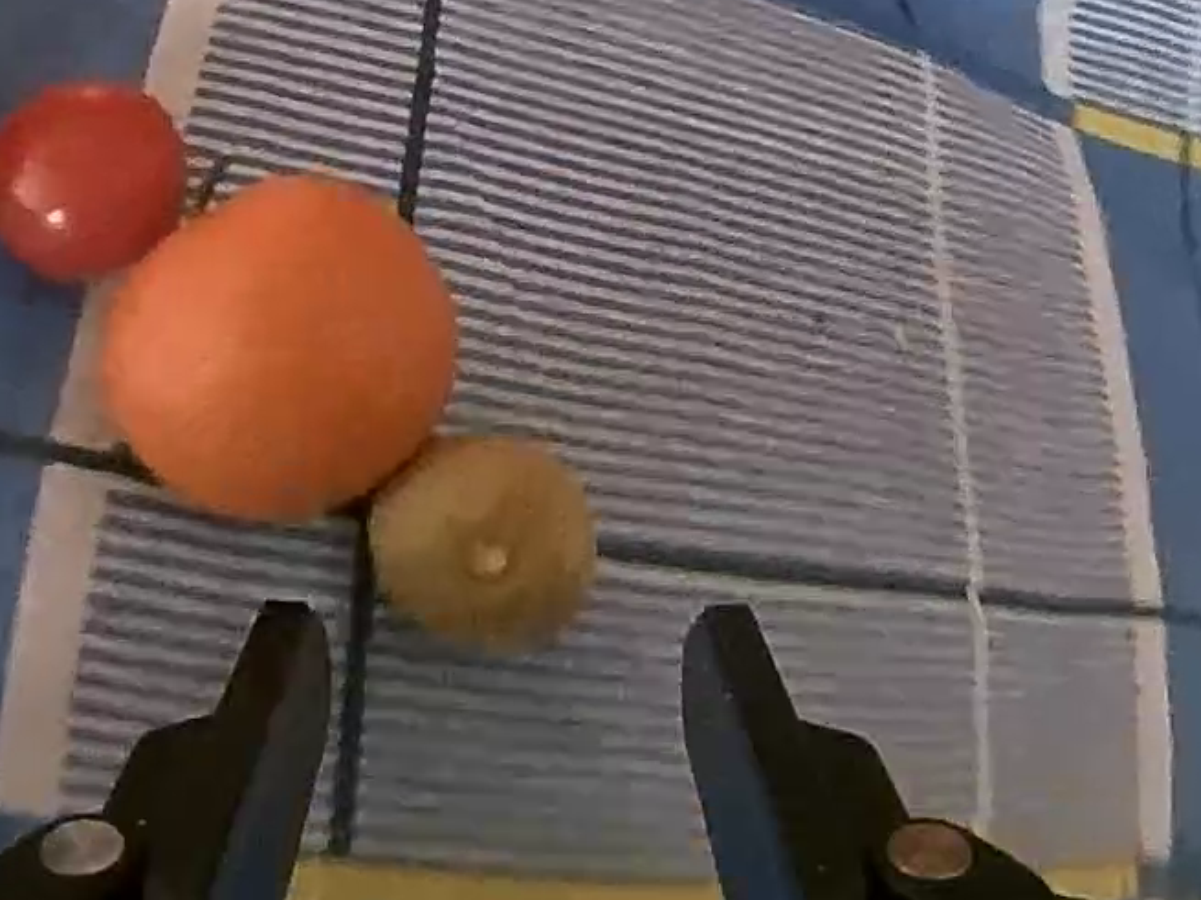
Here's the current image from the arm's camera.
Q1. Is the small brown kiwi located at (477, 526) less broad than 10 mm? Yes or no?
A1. No

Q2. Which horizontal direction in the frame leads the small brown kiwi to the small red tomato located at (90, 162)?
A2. Left

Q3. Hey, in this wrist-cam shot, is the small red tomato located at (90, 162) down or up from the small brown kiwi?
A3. Up

